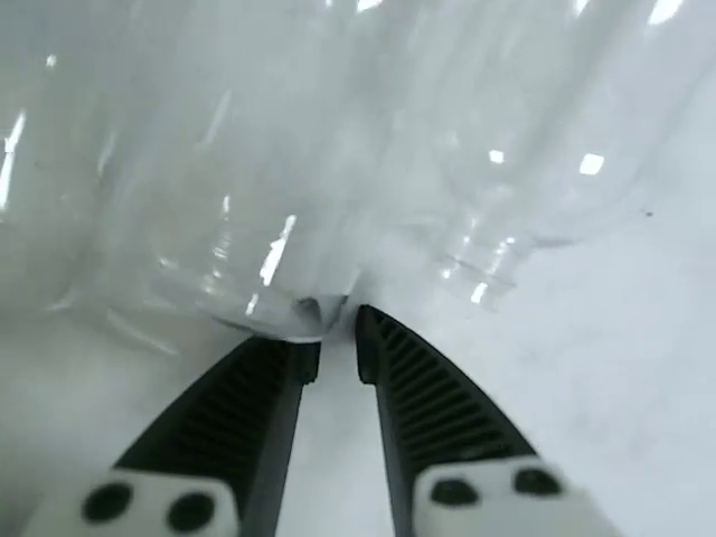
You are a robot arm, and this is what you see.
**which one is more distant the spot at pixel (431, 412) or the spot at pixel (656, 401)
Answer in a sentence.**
Measured from the camera, the farther of the spot at pixel (431, 412) and the spot at pixel (656, 401) is the spot at pixel (656, 401).

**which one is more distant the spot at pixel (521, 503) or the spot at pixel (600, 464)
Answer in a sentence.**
Measured from the camera, the farther of the spot at pixel (521, 503) and the spot at pixel (600, 464) is the spot at pixel (600, 464).

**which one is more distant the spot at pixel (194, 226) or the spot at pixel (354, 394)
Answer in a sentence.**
Measured from the camera, the farther of the spot at pixel (194, 226) and the spot at pixel (354, 394) is the spot at pixel (354, 394).

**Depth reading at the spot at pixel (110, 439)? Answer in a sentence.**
Relative to the camera, the spot at pixel (110, 439) sits at a depth of 154 millimetres.

